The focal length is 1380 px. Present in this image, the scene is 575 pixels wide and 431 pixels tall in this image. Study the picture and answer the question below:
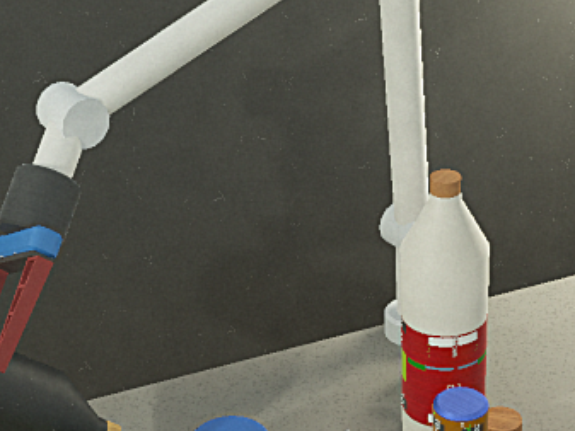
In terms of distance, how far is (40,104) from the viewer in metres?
1.390

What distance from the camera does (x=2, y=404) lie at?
1.269 m

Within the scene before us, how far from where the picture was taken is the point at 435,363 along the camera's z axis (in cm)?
138.5

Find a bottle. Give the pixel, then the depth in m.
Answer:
[441,307], 1.352 m

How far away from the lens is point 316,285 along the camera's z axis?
1.833 meters

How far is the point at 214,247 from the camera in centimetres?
174.9

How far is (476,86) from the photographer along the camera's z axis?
178.7 centimetres

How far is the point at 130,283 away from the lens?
172.8 cm
